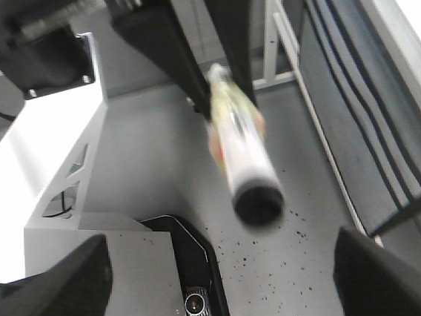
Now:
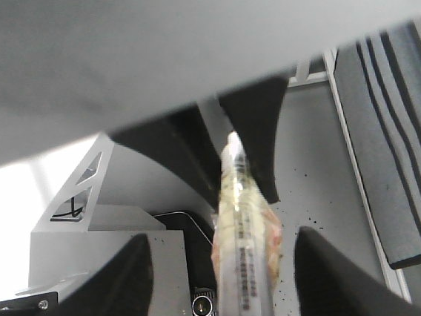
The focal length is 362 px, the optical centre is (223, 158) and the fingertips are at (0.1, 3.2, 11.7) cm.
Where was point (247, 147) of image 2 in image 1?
[228, 50]
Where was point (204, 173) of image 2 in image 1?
[197, 77]
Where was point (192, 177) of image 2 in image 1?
[186, 81]
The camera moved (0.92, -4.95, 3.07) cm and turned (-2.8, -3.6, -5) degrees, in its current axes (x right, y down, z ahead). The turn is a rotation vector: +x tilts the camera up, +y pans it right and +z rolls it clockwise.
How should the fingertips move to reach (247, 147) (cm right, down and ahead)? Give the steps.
Same point in image 1: (228, 50)
Lens distortion: small
With the camera's turn undone = (228, 50) rotated by (2.8, 3.6, 5) degrees = (261, 32)
Shift in y = 32 − 147 = -115 px
Pixels from centre = 32 − 158 = -126 px
Depth = (focal length × move down − pixels from centre × move ahead) ÷ shift = (362 × (-4.95) − (-126) × 3.07) ÷ (-115) = (-1791.9 − (-386.82)) ÷ (-115) = -1405.08 ÷ (-115) = 12.2 cm
Right of the camera = (x − centre x) × depth ÷ focal length = (247 − 223) × 12.2 ÷ 362 = 0.8 cm
Down from the camera = (y − centre y) × depth ÷ focal length = (147 − 158) × 12.2 ÷ 362 = -0.4 cm
From the fingertips = (right, down, depth) − fingertips = (0.8, -0.4, 12.2) − (0.1, 3.2, 11.7) = (0.7, -3.6, 0.5) cm
Would closing now pinch that exact spot? no
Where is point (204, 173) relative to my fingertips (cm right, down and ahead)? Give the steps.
Same point in image 1: (197, 77)
Lens distortion: small
With the camera's turn undone = (197, 77) rotated by (2.8, 3.6, 5) degrees = (228, 57)
Shift in y = 57 − 173 = -116 px
Pixels from centre = 57 − 158 = -101 px
Depth = (focal length × move down − pixels from centre × move ahead) ÷ shift = (362 × (-4.95) − (-101) × 3.07) ÷ (-116) = (-1791.9 − (-310.07)) ÷ (-116) = -1481.83 ÷ (-116) = 12.8 cm
Right of the camera = (x − centre x) × depth ÷ focal length = (204 − 223) × 12.8 ÷ 362 = -0.7 cm
Down from the camera = (y − centre y) × depth ÷ focal length = (173 − 158) × 12.8 ÷ 362 = 0.5 cm
From the fingertips = (right, down, depth) − fingertips = (-0.7, 0.5, 12.8) − (0.1, 3.2, 11.7) = (-0.8, -2.7, 1.1) cm
Would closing now pinch that exact spot? no
